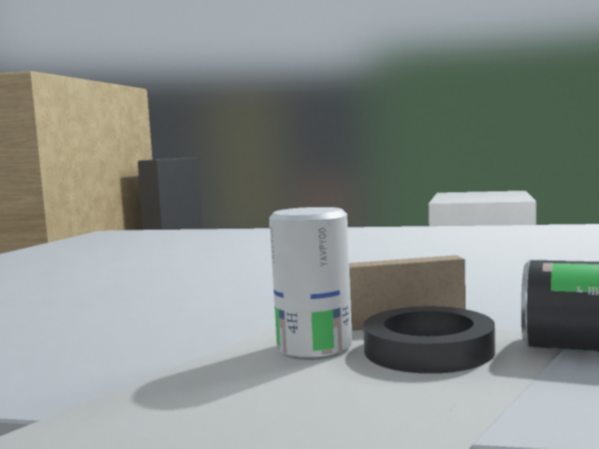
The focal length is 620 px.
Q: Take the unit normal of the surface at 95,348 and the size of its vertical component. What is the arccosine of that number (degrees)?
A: 0°.
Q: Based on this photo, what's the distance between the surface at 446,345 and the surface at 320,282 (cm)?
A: 11.3 cm.
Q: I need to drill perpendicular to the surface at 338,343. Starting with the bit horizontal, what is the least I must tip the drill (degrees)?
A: 0°.
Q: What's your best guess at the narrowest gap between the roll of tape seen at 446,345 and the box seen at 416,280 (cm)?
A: 1.9 cm.
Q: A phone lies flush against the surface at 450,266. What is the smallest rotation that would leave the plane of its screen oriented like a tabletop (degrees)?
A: 90°.
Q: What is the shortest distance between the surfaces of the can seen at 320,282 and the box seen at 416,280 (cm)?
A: 2.5 cm.
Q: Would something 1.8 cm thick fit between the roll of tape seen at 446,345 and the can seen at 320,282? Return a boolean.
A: False
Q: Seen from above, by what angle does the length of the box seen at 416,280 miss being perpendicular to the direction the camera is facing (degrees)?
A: 6°.
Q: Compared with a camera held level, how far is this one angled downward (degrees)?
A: 7°.
